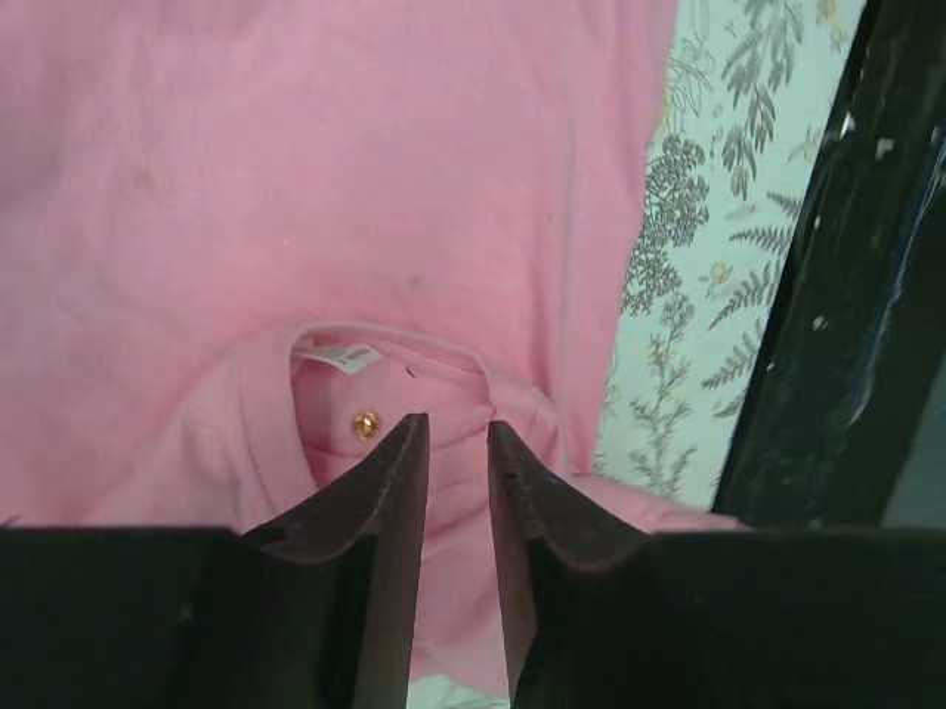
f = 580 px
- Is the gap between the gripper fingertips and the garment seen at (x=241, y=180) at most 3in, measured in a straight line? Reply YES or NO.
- NO.
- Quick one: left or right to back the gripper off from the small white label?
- Right.
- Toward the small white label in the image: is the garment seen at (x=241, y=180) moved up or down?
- Down.
